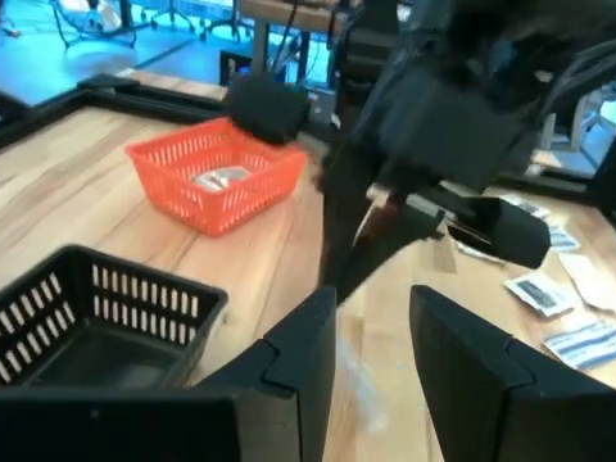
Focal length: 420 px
Estimate depth: the spot at <100, 85>. (Unit: centimeters)
=> 62.5 centimetres
Range to the spot at <16, 202>, in centimeters?
=> 40.3 centimetres
Estimate the camera's range to the spot at <214, 217>. (Unit: centimeters)
=> 37.8 centimetres
Can you tell how far the spot at <612, 164> is from the camera, in centimeters?
=> 52.8 centimetres
Straight-line distance, the spot at <100, 85> to the spot at <16, 202>, in centimeters?
=> 29.0 centimetres
